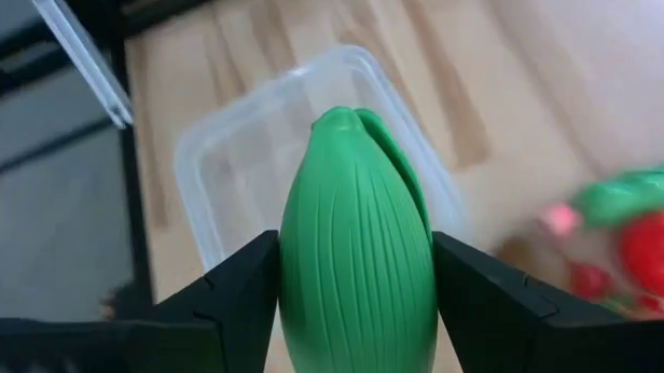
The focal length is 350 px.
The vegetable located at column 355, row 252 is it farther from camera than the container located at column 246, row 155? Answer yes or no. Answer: no
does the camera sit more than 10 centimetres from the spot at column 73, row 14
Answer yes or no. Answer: yes
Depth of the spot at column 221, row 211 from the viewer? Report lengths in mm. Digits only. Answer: 306
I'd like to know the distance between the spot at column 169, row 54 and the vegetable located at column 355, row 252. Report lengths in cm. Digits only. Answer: 38
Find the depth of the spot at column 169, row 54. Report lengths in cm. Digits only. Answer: 38
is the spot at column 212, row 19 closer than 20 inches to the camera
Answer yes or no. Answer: yes
